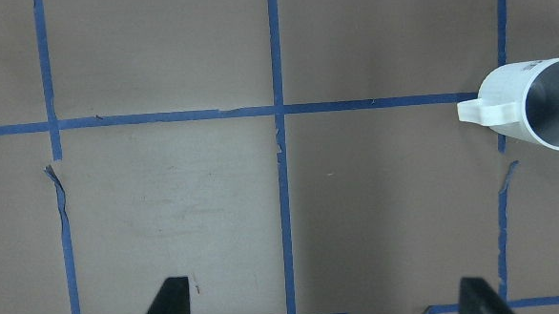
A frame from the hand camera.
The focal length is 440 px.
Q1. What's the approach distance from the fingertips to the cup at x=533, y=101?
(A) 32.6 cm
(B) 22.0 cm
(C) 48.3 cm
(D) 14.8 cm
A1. A

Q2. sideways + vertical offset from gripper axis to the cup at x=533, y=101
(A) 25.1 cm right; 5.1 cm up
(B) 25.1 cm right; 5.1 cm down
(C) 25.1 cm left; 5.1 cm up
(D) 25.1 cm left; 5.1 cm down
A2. A

